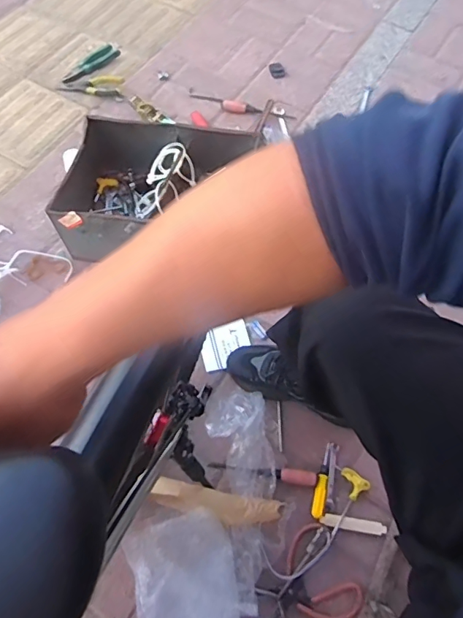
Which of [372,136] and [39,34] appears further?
[39,34]

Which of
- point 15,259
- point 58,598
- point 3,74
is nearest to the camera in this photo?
point 58,598

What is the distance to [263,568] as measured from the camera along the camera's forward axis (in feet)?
2.557

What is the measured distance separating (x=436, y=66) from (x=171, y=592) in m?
1.431

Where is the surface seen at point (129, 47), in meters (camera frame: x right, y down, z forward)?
(-0.297, -0.764, 1.359)

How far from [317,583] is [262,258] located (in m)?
0.746

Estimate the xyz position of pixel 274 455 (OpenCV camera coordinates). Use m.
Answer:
(0.081, 0.273, 0.869)

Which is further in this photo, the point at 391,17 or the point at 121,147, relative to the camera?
the point at 391,17

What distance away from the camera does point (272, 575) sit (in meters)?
0.776

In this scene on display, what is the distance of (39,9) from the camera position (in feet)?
4.601

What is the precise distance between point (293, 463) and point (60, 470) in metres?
0.729

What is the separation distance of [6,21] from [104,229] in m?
0.930

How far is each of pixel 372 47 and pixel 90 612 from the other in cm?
151.2

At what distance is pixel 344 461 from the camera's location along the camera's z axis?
2.857 ft

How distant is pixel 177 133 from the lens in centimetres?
102.7

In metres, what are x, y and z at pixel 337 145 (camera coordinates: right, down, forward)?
(0.050, -0.077, 0.221)

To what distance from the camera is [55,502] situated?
0.678ft

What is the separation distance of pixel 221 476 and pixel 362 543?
0.889 ft

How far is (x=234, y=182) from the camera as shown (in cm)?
23.5

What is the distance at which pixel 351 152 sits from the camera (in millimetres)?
215

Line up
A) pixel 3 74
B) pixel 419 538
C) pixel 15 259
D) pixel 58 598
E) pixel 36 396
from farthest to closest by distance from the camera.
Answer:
pixel 3 74 → pixel 15 259 → pixel 419 538 → pixel 36 396 → pixel 58 598

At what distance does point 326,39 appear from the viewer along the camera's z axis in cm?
136.4
